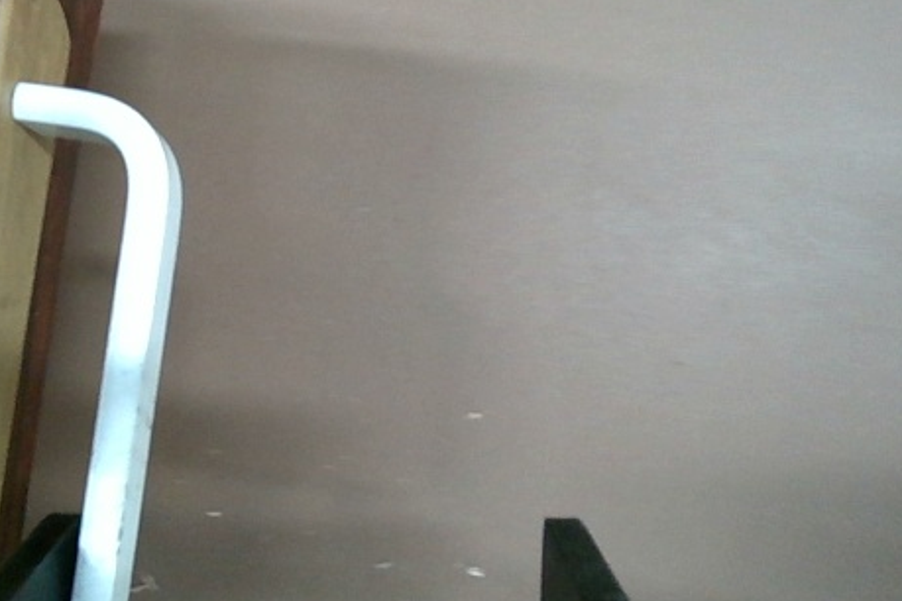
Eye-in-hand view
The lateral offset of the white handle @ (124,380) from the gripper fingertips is 32 mm to the left.
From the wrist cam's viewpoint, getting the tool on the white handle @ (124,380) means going up.
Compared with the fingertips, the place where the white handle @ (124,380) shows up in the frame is higher.
